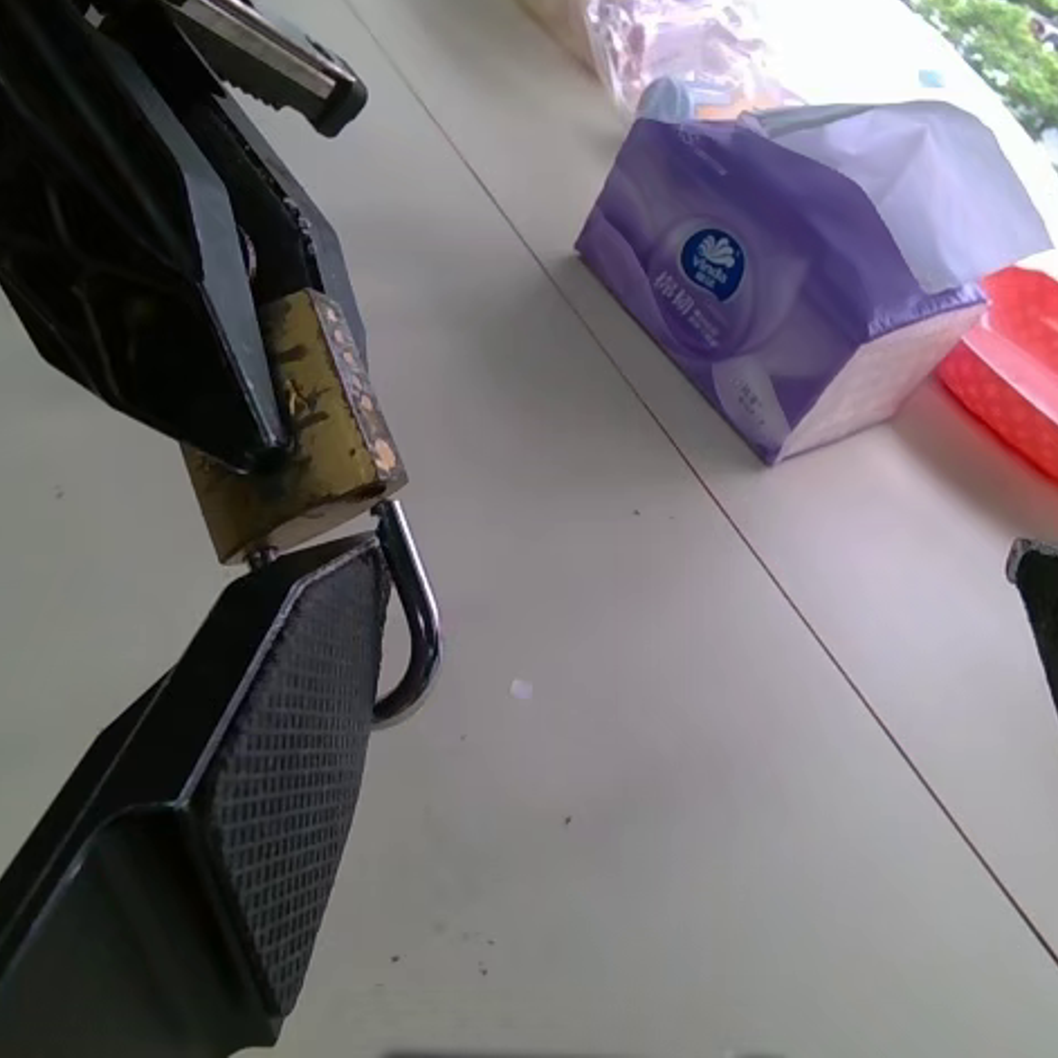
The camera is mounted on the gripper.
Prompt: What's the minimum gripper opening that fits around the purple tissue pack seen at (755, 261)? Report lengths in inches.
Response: 3.6 inches

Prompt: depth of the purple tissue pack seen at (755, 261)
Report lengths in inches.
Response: 12.6 inches

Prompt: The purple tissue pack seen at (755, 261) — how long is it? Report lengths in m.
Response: 0.156 metres

